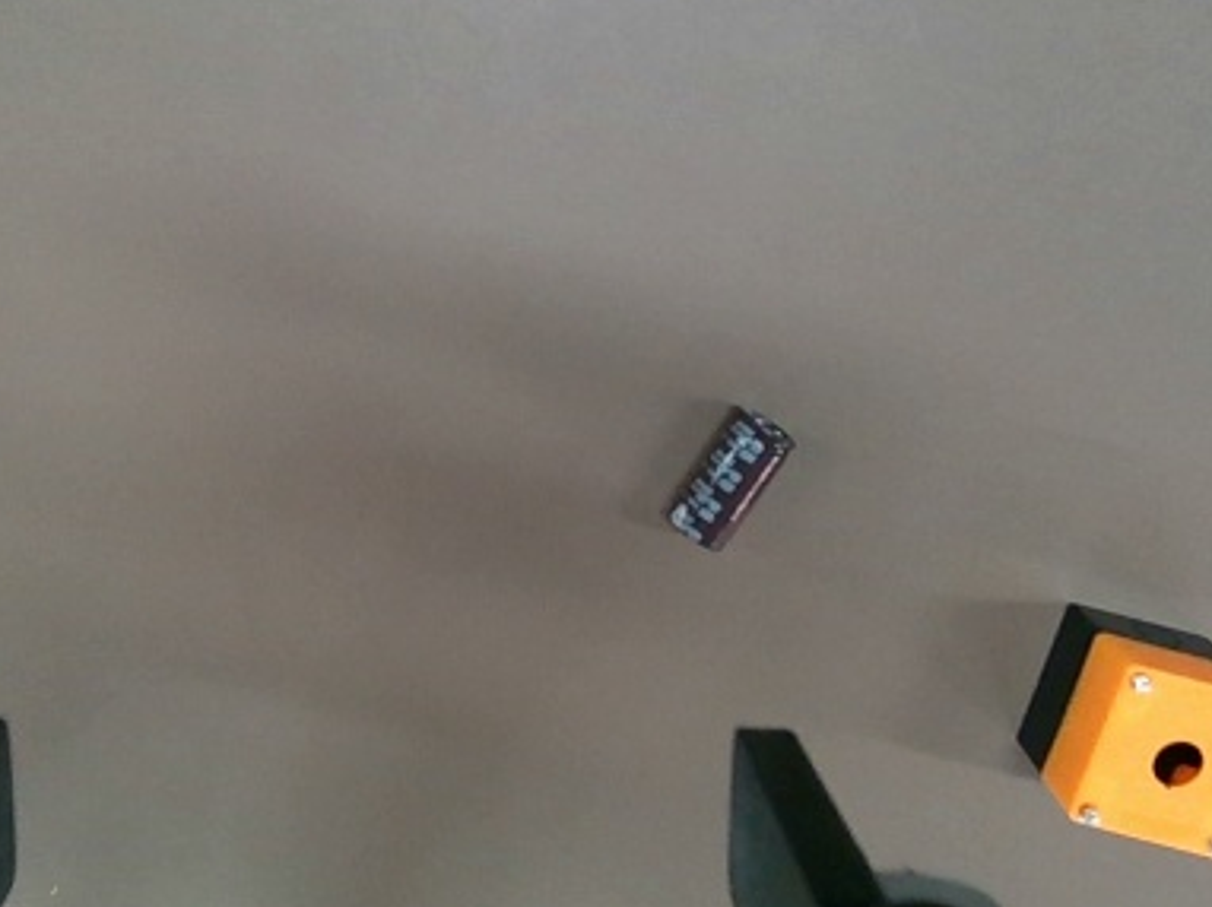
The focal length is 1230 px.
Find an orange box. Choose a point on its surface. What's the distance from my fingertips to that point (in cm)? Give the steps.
Where the fingertips would meet: at (384, 759), depth ~ 16.4 cm
Orange box: at (1150, 734), depth ~ 52.3 cm
Ahead = object depth - fingertip depth = 52.3 - 16.4 = 35.9 cm
Right of the fingertips ~ 30.5 cm
Down from the fingertips ~ 12.2 cm
Total distance = sqrt(ahead**2 + right**2 + down**2) = sqrt(35.9**2 + 30.5**2 + 12.2**2) = 48.7 cm
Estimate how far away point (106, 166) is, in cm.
56.4
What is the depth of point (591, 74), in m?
0.54
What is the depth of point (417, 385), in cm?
57.5
